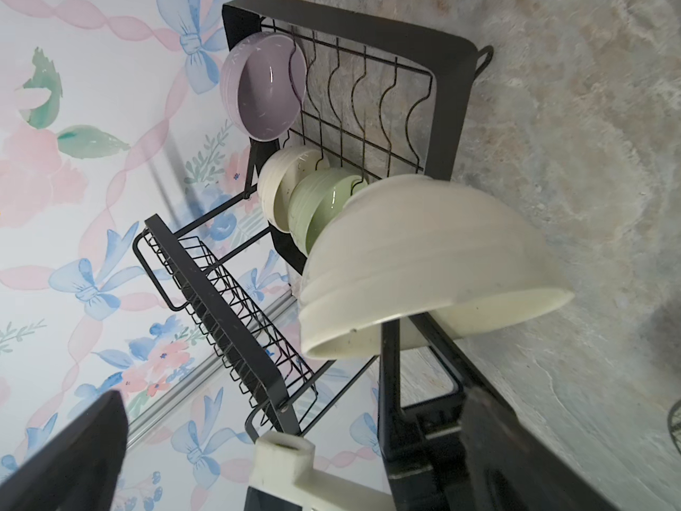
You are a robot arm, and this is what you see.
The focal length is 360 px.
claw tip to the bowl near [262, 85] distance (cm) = 38.3
